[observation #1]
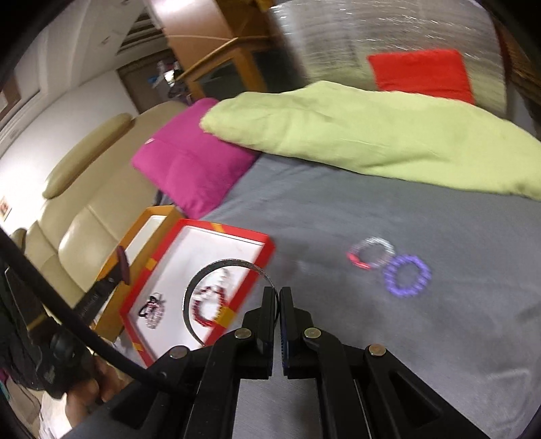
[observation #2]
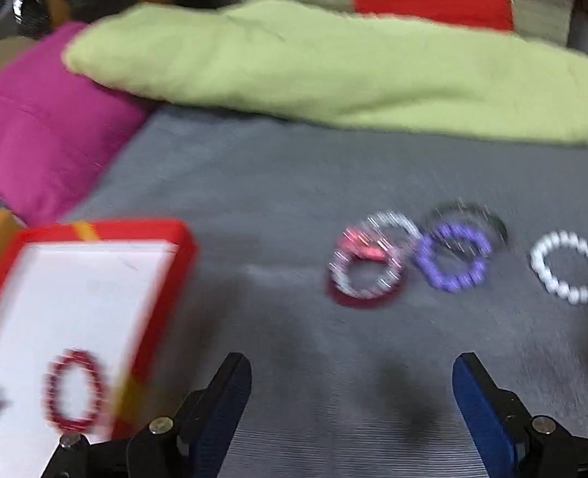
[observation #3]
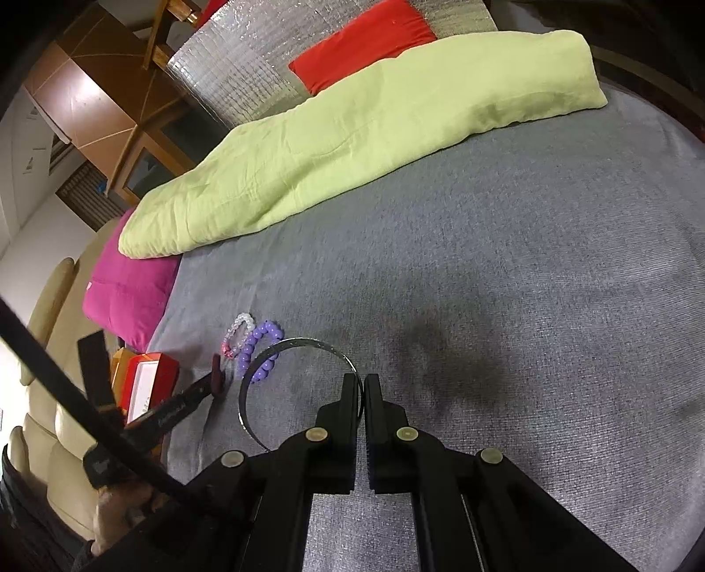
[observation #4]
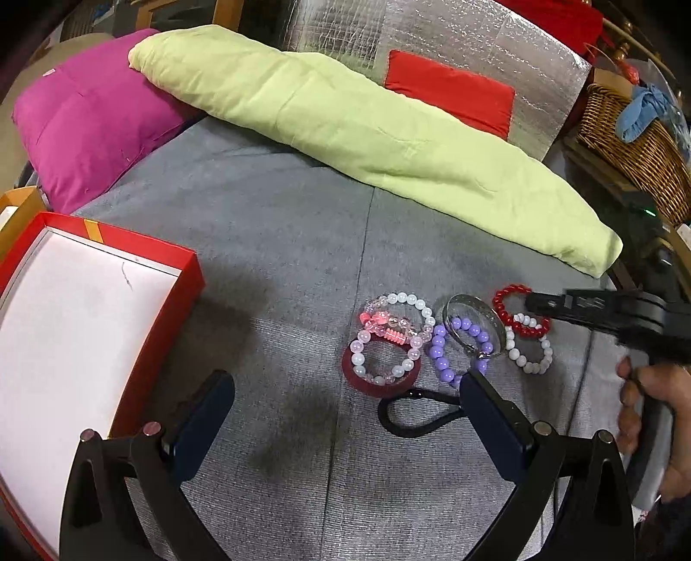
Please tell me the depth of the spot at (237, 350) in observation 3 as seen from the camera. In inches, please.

around 9.7 inches

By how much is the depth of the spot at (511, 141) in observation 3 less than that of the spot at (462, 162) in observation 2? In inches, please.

3.9 inches

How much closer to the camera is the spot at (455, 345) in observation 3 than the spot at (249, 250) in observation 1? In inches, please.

7.2 inches

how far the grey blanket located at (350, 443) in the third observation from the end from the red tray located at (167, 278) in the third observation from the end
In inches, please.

around 5.8 inches

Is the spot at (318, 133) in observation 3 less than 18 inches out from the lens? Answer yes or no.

yes

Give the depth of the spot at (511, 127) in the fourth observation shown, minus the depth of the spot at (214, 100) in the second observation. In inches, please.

9.5 inches

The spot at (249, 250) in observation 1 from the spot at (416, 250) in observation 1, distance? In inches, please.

around 9.5 inches

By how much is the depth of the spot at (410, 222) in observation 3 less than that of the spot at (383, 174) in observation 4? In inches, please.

3.2 inches

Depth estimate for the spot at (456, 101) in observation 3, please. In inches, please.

around 7.9 inches

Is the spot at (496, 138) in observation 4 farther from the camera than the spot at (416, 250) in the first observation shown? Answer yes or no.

yes

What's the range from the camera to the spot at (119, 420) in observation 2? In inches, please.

around 5.7 inches

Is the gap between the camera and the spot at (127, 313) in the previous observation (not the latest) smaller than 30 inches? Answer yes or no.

yes

